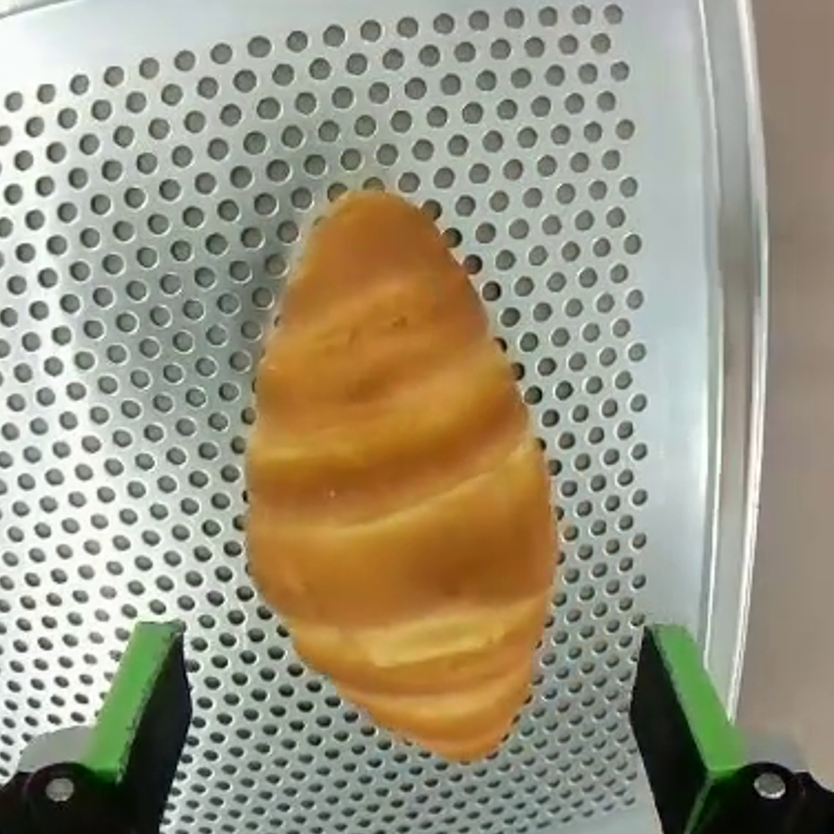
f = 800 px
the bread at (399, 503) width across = 6.5 centimetres
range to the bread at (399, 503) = 15.4 centimetres
